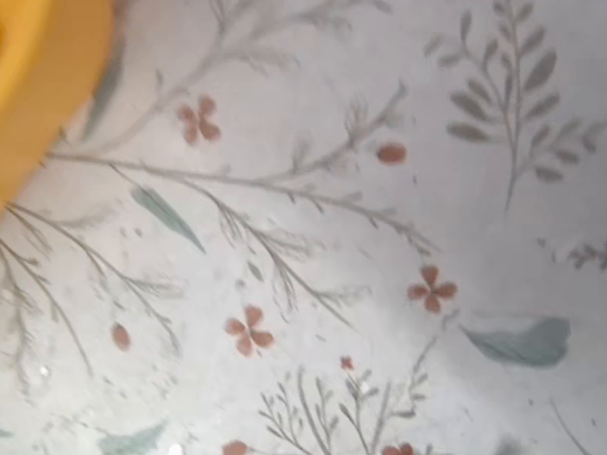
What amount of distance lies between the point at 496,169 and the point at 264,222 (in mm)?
67

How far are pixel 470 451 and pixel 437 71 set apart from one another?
0.337 ft

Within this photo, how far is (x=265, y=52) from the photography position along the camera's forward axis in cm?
17.7

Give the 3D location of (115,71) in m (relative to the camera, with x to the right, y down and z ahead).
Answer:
(-0.060, -0.046, 0.179)

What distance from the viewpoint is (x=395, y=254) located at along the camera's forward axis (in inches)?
6.99

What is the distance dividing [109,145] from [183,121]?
0.03 m

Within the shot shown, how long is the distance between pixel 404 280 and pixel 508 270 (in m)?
0.03

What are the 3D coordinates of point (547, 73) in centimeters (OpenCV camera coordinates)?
(6.4, -3.9, 17.5)

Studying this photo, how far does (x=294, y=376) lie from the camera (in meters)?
0.18

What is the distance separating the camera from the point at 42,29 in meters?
0.12

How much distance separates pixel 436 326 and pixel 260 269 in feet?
0.18

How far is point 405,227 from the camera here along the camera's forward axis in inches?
6.98

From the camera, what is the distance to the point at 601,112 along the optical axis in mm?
175

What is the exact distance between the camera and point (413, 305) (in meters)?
0.18

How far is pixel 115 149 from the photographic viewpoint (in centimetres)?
17.9

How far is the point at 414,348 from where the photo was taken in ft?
0.58

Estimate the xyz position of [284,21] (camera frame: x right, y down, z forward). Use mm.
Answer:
(-7, -56, 177)

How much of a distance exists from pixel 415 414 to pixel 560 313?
4.8 cm
